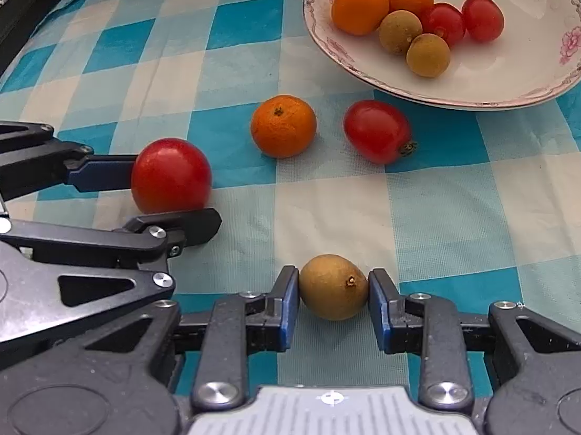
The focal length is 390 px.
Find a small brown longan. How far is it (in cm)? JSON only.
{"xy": [333, 286], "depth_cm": 13.3}
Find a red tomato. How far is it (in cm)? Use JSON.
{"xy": [376, 131], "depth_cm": 18.4}
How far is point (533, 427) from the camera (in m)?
0.045
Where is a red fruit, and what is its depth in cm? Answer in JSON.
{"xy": [172, 174], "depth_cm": 16.7}
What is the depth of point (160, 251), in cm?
13.8
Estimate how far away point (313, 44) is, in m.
0.250
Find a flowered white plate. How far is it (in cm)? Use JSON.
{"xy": [538, 58], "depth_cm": 21.1}
